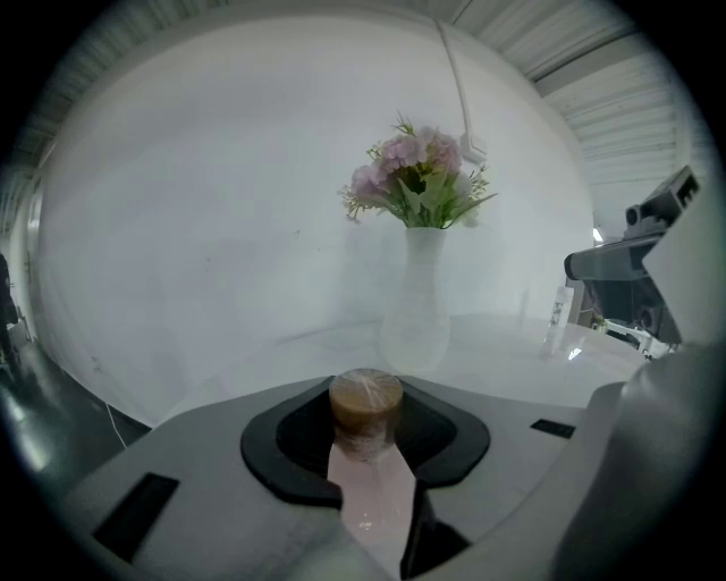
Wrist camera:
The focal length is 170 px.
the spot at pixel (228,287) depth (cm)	39
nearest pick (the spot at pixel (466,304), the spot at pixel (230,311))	spot at pixel (230,311)
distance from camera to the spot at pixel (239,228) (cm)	37
